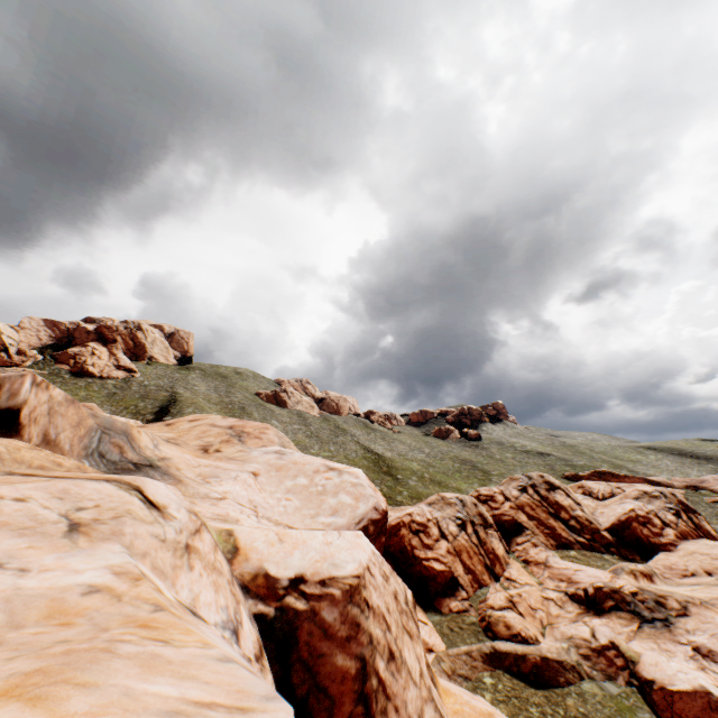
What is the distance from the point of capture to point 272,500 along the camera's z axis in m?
17.1

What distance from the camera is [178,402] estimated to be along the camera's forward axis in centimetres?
7038

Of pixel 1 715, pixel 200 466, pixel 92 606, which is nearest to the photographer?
pixel 1 715

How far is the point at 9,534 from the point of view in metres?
5.29

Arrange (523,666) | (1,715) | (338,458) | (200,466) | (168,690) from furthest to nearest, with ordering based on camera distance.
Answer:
(338,458) → (523,666) → (200,466) → (168,690) → (1,715)

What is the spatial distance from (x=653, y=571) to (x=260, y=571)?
4325 cm

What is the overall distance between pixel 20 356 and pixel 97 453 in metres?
83.9

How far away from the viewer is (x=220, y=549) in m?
9.32

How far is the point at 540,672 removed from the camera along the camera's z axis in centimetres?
2416

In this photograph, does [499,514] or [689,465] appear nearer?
[499,514]

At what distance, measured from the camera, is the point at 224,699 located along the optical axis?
2541 mm

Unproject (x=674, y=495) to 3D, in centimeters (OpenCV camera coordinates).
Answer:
(4338, 1872, 4931)

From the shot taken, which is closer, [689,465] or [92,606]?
[92,606]

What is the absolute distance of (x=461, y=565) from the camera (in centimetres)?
3388

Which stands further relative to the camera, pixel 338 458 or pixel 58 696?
pixel 338 458

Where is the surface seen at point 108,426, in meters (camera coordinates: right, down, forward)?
(-10.56, 2.86, 15.12)

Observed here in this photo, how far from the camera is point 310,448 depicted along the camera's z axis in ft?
229

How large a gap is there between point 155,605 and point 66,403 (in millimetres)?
10943

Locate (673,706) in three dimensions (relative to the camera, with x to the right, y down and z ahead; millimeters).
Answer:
(18723, 20659, 21359)

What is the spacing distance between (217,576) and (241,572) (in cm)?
179

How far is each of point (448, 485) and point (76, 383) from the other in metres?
74.0

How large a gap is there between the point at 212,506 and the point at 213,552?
5.62m

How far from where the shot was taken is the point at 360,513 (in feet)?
55.8
